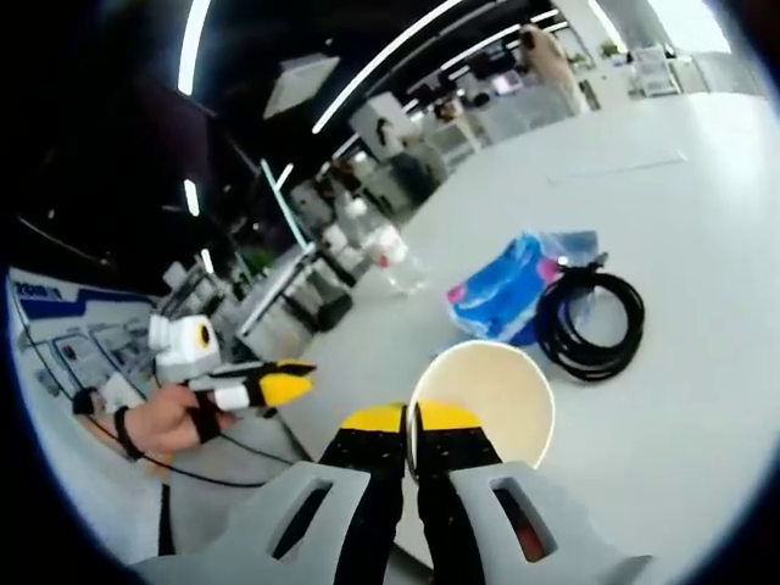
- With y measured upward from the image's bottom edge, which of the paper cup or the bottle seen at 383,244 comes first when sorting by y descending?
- The bottle
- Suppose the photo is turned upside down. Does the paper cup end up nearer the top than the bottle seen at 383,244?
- Yes
